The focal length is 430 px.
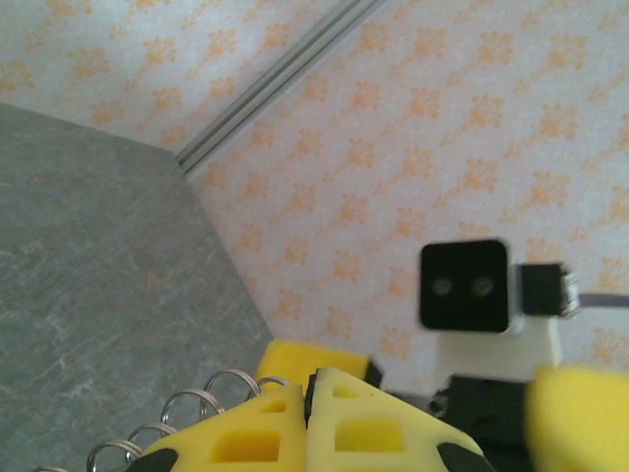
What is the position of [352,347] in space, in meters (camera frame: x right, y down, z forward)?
(0.061, 0.183, 0.703)

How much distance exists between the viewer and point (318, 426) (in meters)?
0.069

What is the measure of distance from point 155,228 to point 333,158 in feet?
1.010

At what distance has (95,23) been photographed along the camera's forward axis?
0.500 meters

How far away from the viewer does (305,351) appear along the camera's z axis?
142 millimetres

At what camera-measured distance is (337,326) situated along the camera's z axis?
0.712m

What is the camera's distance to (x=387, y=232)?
686mm

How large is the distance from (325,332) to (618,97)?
0.533m

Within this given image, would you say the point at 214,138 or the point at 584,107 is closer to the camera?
the point at 584,107

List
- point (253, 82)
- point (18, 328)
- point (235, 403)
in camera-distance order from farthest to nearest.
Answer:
point (253, 82), point (235, 403), point (18, 328)

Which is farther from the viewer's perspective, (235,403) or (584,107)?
(584,107)

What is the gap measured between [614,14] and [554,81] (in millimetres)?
103

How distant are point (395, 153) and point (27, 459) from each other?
58.7cm

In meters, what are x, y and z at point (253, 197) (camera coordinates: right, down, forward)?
(-0.111, -0.071, 0.783)

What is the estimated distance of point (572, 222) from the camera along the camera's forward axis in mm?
586

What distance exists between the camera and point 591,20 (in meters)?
0.583

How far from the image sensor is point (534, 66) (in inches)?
23.97

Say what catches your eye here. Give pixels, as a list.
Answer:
- keyring (182, 410)
